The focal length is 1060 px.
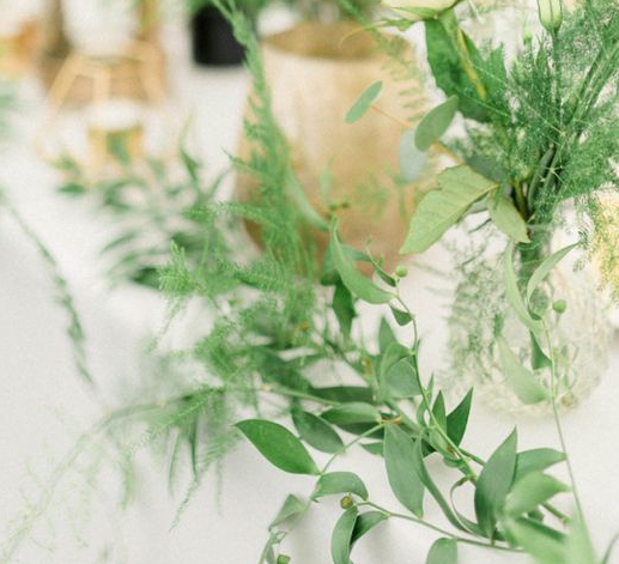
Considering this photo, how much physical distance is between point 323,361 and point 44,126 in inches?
17.5

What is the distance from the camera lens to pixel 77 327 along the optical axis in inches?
27.1

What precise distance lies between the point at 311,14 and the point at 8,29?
406 mm

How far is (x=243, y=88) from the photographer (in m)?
1.09

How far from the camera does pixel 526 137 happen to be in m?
0.48

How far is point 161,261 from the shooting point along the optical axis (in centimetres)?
71

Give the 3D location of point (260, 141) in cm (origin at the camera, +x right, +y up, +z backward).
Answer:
(-3, 8, -60)

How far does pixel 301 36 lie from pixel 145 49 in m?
0.35

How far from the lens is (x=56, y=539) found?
0.84 meters

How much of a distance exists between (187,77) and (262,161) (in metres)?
0.54

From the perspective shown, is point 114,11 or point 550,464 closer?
point 550,464

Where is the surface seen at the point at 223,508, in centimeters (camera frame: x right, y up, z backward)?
(-5, -13, -63)

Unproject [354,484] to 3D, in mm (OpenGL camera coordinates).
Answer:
(21, -92, -484)

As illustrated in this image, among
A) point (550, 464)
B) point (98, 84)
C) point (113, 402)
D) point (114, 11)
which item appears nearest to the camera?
point (550, 464)

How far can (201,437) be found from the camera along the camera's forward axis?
0.62 meters

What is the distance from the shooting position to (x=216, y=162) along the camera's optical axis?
2.94 feet

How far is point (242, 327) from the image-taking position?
57 cm

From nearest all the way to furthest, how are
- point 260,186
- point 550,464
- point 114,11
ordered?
point 550,464
point 260,186
point 114,11

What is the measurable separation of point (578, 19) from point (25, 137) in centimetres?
62

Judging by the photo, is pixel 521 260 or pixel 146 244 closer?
pixel 521 260

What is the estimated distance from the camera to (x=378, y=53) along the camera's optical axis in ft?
2.15

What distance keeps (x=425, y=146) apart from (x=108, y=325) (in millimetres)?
323

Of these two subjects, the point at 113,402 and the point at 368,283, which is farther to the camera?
the point at 113,402
